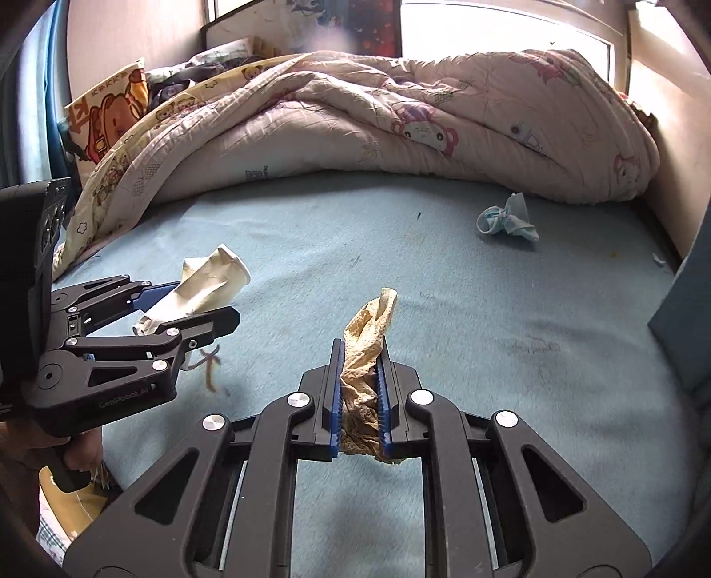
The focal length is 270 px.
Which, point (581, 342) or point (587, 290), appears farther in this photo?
point (587, 290)

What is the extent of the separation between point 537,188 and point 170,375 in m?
0.456

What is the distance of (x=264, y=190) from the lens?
427 millimetres

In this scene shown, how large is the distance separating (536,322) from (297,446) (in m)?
0.217

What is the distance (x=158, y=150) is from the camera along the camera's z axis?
35.5 centimetres

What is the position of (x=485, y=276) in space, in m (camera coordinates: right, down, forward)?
(0.124, -0.005, 0.244)

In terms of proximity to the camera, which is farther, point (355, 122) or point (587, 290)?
point (355, 122)

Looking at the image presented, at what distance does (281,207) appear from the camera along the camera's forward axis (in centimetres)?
37.7

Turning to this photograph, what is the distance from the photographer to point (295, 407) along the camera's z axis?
72mm

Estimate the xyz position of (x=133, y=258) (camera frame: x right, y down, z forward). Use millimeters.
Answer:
(-355, -37, 327)

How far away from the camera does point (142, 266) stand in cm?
30.7

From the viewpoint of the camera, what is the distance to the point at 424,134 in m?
0.361

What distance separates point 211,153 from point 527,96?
51.5cm

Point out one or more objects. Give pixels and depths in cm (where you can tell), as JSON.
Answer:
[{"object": "crumpled brown paper napkin", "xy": [367, 356], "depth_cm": 10.0}, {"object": "bunched pink cartoon quilt", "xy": [400, 120], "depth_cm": 36.7}, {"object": "crumpled blue face mask", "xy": [507, 220], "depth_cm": 27.2}, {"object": "cartoon pillow", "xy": [111, 116]}, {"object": "cup", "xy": [205, 285], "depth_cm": 14.7}]

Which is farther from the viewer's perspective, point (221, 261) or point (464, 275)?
point (464, 275)

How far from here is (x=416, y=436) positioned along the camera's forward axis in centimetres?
6.3

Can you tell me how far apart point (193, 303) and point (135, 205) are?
1.454 ft

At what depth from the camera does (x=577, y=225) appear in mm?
300
